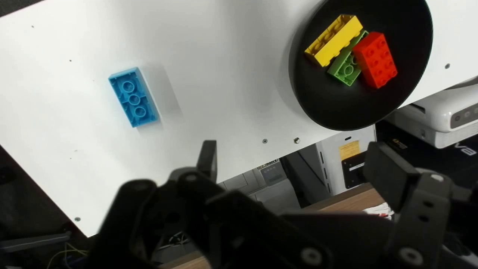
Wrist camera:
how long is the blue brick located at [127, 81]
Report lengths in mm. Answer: Judging from the image, the blue brick located at [127, 81] is about 68 mm long.
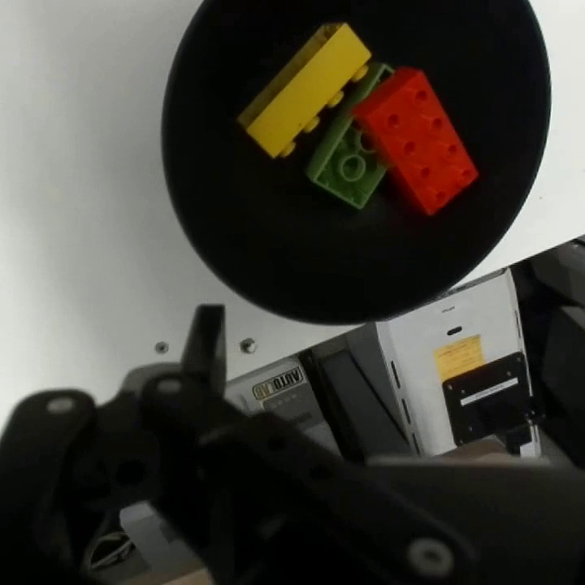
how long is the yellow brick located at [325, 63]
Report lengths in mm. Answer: Judging from the image, the yellow brick located at [325, 63] is about 65 mm long.
